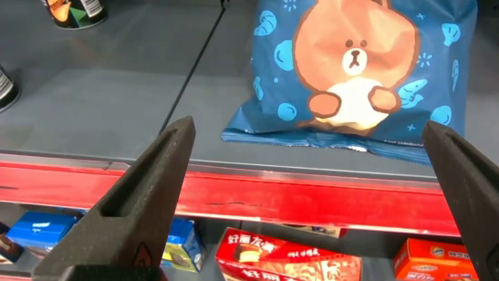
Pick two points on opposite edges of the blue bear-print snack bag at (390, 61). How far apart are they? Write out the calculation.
Actual size ≈ 14.3 cm
Endpoints: (253, 45), (467, 70)
Size in the image = √((467 - 253)² + (70 - 45)²) = 215 px
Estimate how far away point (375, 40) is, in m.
0.173
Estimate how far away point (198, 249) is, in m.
0.532
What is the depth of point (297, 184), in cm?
21.4
